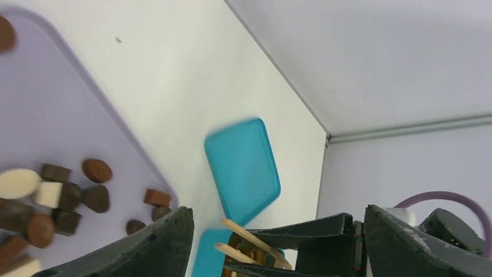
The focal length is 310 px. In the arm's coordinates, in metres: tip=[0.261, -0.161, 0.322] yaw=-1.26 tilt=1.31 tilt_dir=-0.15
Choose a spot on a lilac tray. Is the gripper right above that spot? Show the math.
Lilac tray: pixel (47, 119)
Where the gripper would land: (24, 221)
Offset right in the picture ≈ 0.015 m
Offset up in the picture ≈ 0.111 m
Picture right, in the arm's axes = (cos(yaw), sin(yaw)) = (cos(-1.26), sin(-1.26)) = (0.306, -0.952)
Picture up, in the arm's axes = (-sin(yaw), cos(yaw)) = (0.952, 0.306)
Move = offset right * picture right + offset up * picture up = 0.015 * (0.306, -0.952) + 0.111 * (0.952, 0.306) = (0.110, 0.020) m
Target = tip + move = (0.261, -0.161) + (0.110, 0.020) = (0.371, -0.141) m
Length of the move = sqrt(0.110^2 + 0.020^2) = 0.112 m
Lined up (within 0.02 m)? 0.112 >= 0.02, so no
